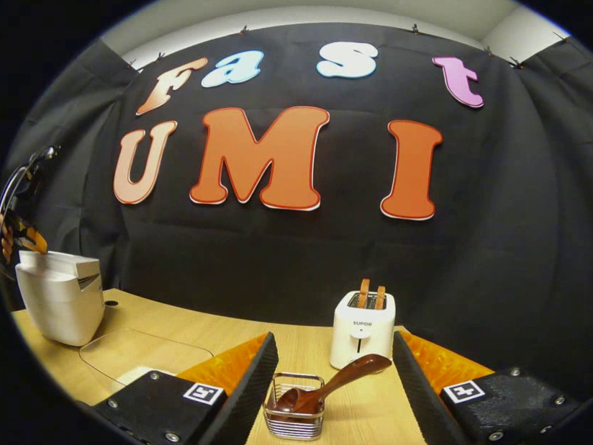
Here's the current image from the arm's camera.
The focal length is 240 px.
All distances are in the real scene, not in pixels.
The straight-line distance between point x=242, y=79 and point x=335, y=302 is thirty-three inches.
Along the camera's viewing axis, point x=183, y=322 is twenty-two inches out.
Relative to the camera, point x=311, y=107 sits at a depth of twenty-two inches.
The range from the camera to point x=316, y=162 is twenty-three inches.
Along the camera's viewing axis, point x=242, y=79 is twenty-four inches out.
Judging by eye, point x=335, y=302 is twenty-three inches from the camera.
Point x=368, y=155 is at a depth of twenty-two inches.
